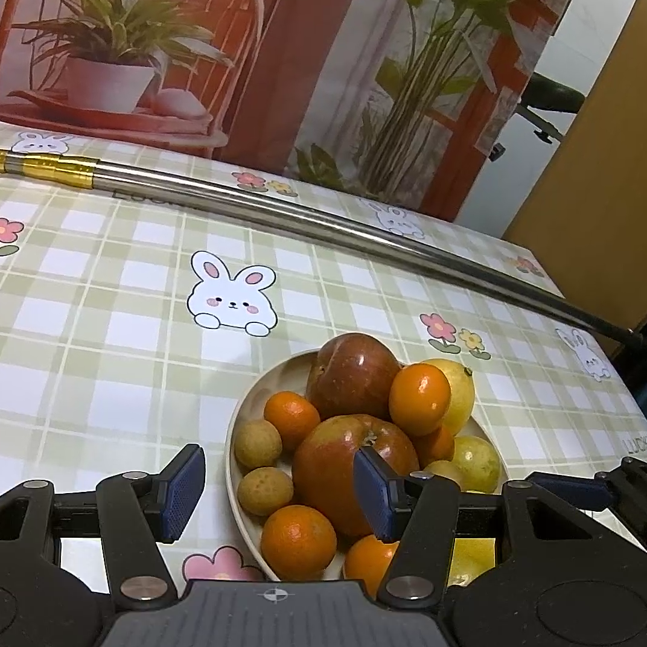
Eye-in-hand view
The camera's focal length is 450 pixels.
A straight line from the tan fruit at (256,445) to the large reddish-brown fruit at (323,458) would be 0.036 m long.
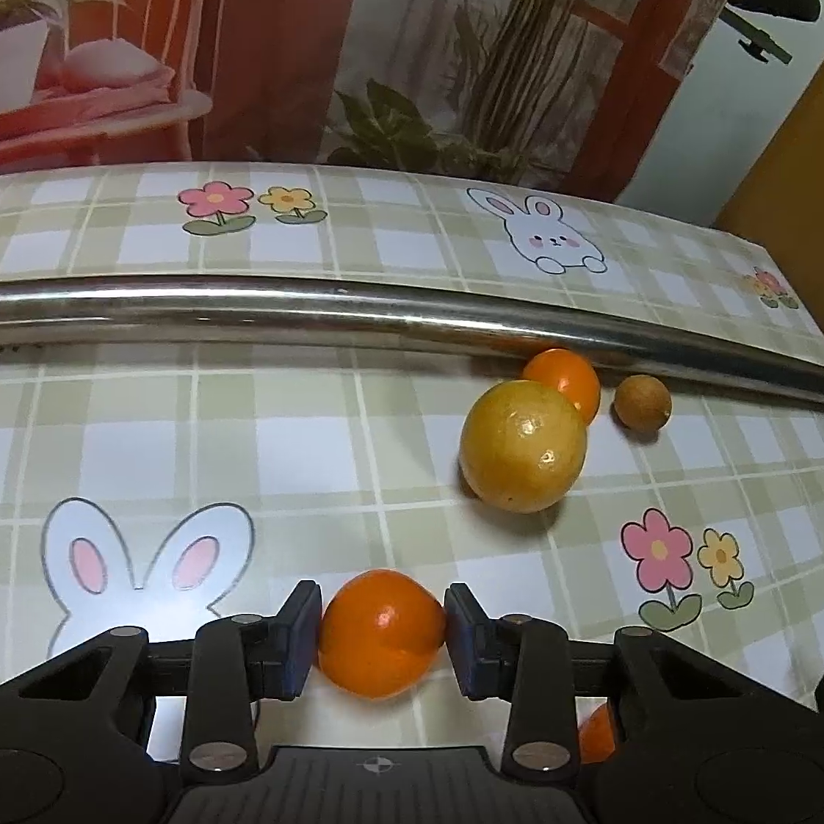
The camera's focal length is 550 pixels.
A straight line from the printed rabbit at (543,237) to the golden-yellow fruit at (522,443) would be 0.197 m long.
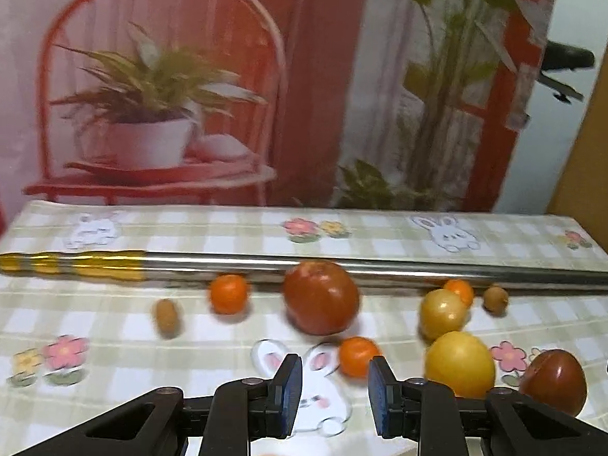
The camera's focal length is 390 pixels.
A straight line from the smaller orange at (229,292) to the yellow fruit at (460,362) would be 0.195 m long.
